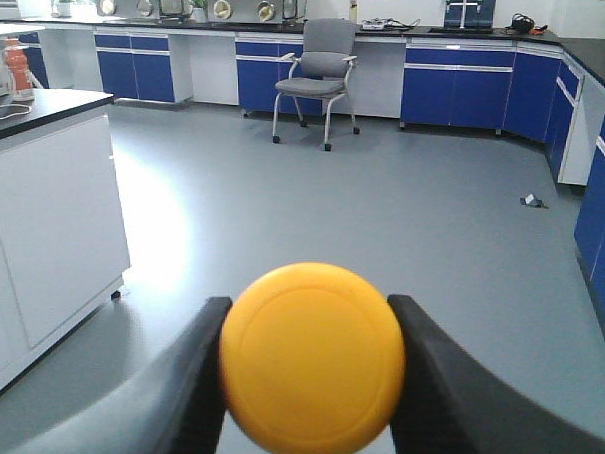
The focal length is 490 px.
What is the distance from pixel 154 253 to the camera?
232.2cm

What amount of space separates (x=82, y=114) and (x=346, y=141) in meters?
2.507

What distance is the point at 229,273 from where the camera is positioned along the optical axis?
215.6 cm

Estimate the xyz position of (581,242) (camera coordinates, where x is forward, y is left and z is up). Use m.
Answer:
(2.139, -1.204, -0.066)

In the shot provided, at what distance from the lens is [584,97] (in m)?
2.639

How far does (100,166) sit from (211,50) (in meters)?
3.294

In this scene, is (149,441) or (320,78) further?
(320,78)

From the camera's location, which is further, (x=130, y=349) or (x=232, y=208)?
(x=232, y=208)

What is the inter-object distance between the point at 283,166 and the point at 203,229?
3.390 ft

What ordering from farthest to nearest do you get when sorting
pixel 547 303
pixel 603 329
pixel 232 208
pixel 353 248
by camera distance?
1. pixel 232 208
2. pixel 353 248
3. pixel 547 303
4. pixel 603 329

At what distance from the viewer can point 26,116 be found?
151.1cm

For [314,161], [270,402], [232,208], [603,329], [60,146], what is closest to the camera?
[270,402]

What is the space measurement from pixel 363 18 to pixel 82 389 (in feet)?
13.244

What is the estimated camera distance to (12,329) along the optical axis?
1548 millimetres

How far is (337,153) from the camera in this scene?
363.5 cm

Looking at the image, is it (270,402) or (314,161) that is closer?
(270,402)

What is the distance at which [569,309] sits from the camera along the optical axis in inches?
75.33

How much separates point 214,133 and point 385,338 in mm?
4193

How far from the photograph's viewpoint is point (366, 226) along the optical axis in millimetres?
2565

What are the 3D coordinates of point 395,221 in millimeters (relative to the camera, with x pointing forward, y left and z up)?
(2611, -492, 29)

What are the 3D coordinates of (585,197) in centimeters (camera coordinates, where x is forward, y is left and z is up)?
(214.1, -122.6, 12.9)

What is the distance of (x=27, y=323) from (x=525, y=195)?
101.94 inches

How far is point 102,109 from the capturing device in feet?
5.772
